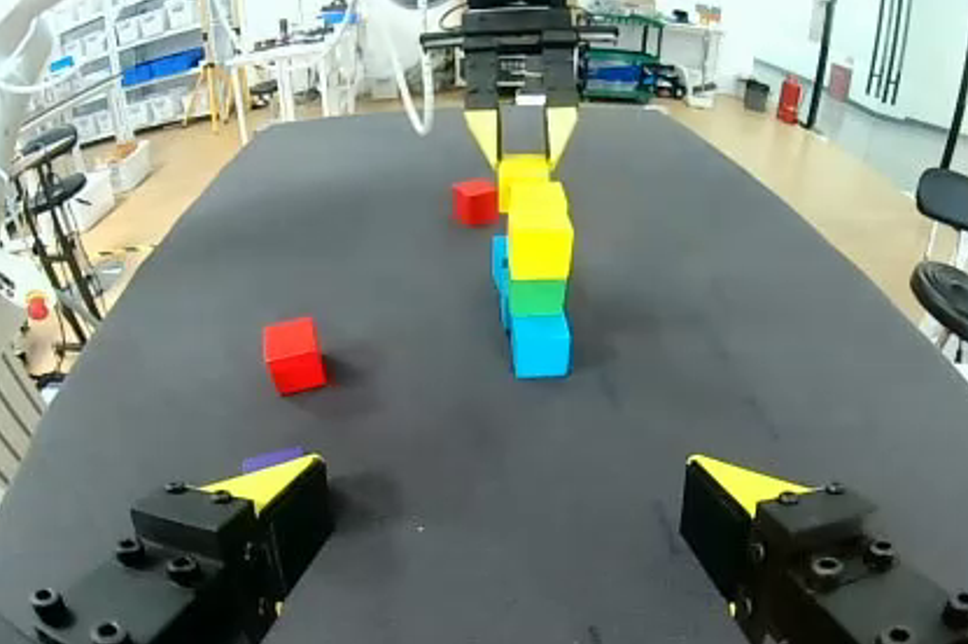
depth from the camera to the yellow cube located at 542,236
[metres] ~0.244 metres
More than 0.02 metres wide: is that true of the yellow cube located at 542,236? yes
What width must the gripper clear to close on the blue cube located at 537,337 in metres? ~0.032 metres
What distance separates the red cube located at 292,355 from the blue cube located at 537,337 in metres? ~0.135 metres
